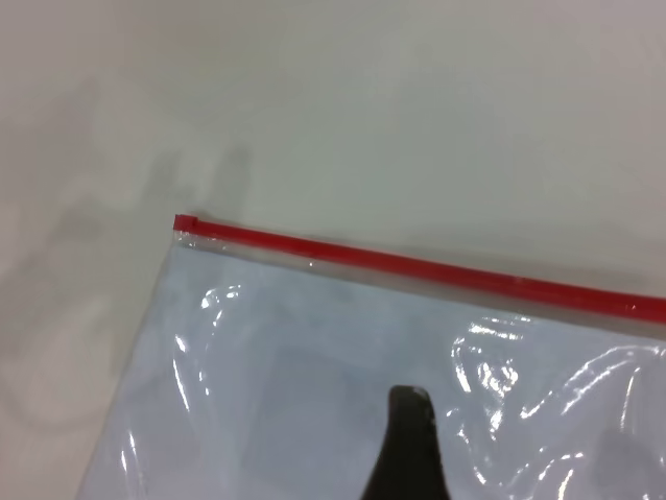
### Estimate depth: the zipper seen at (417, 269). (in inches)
11.8 inches

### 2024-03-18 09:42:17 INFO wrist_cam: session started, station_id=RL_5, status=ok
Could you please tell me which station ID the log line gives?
The station ID in the log line is RL_5.

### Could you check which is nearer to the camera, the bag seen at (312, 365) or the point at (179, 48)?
the bag seen at (312, 365)

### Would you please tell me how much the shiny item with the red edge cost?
I'm sorry, but I can't tell its price from a photo.

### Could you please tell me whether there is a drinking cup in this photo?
No, there isn't.

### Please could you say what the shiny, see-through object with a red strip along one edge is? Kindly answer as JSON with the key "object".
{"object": "plastic zip bag"}

